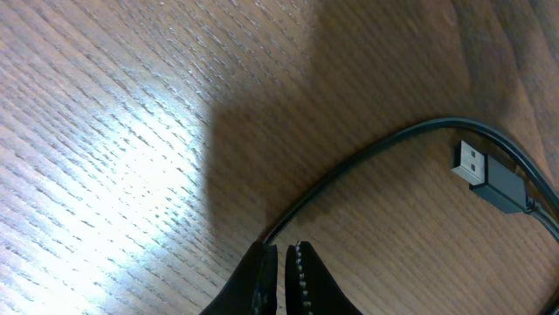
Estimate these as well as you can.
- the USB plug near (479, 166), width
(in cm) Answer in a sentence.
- A gripper closing on the USB plug near (479, 166) needs an opening of about 1.4 cm.
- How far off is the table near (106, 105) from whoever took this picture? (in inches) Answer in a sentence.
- Looking through the camera, the table near (106, 105) is about 3.6 in away.
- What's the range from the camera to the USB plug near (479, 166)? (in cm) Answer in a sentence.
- The camera sees the USB plug near (479, 166) at a depth of 10.5 cm.
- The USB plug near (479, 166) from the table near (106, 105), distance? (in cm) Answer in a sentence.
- The USB plug near (479, 166) and the table near (106, 105) sit about 13.3 cm from each other.
